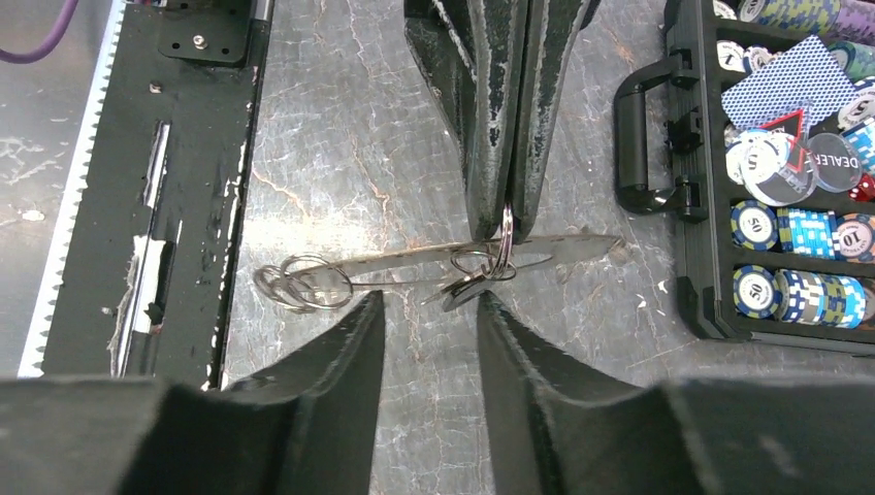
What distance is the black case @ (703, 195) from the robot's fingertips? 29.3 centimeters
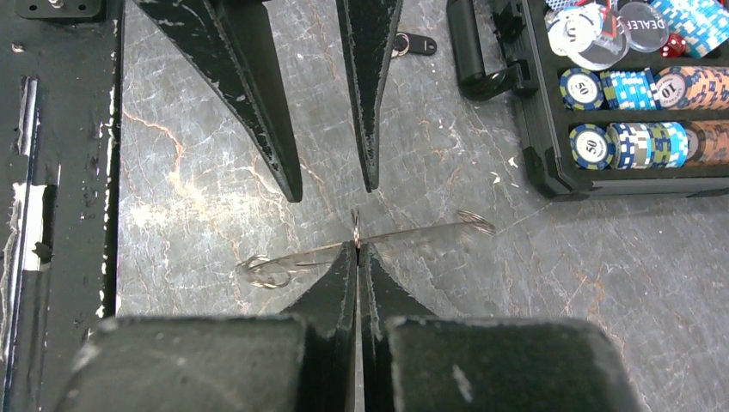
What distance is the black case @ (563, 182) from the robot's fingertips? 21.6 centimeters
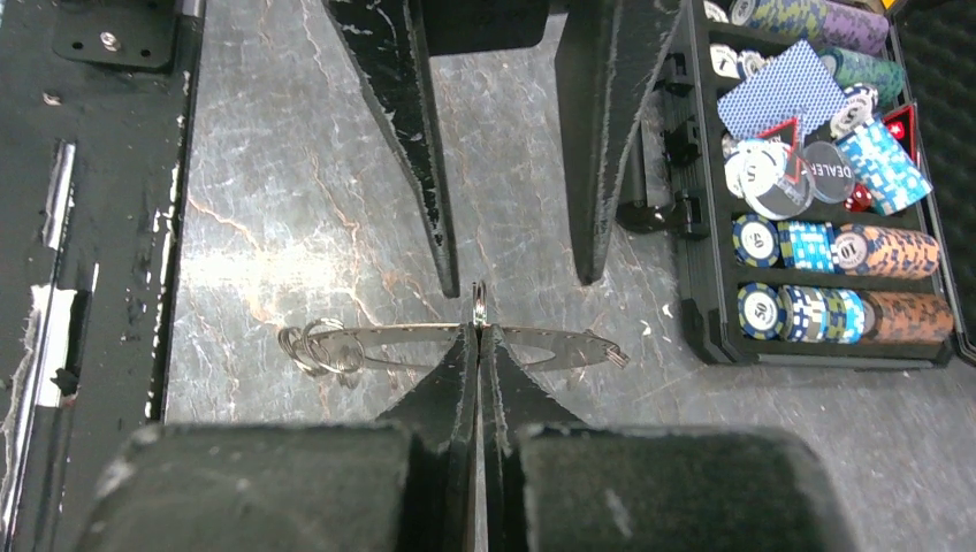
What distance is the black case @ (706, 207) from the robot's fingertips? 26.9 centimeters
